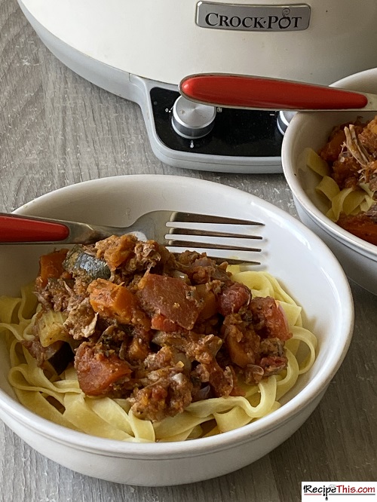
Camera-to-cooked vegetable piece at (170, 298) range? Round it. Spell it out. Fifty-one centimetres
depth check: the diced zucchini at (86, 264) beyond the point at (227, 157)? No
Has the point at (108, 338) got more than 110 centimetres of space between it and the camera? No
